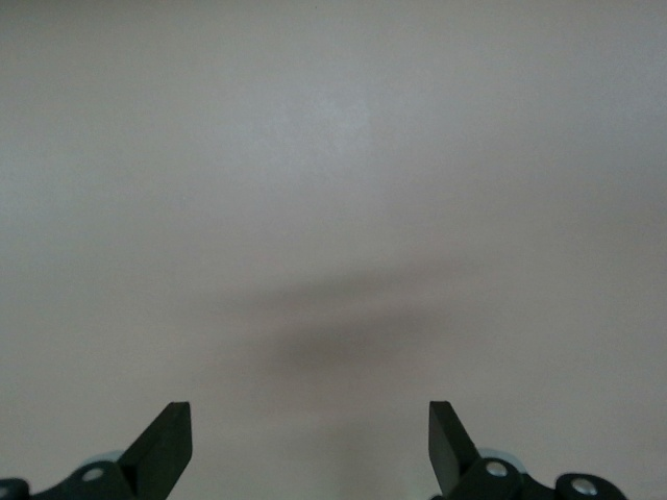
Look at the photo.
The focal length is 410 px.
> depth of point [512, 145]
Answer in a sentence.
The depth at point [512, 145] is 54.8 centimetres.
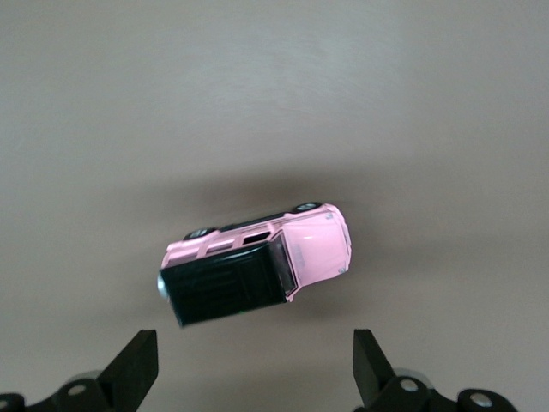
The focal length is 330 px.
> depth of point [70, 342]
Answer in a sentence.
The depth at point [70, 342] is 26.7 centimetres.
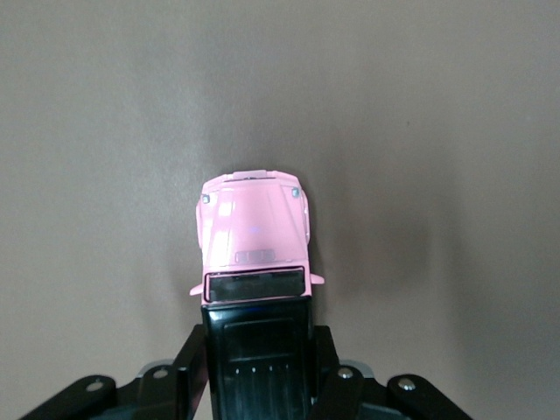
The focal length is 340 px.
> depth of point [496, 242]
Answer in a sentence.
The depth at point [496, 242] is 18.8 centimetres.
